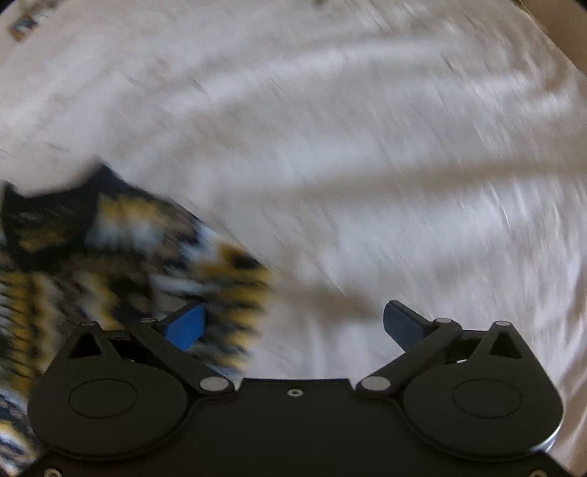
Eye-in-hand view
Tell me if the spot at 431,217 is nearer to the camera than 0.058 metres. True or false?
False.
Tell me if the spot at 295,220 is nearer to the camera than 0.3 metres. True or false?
True.
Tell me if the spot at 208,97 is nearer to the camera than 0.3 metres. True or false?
True.
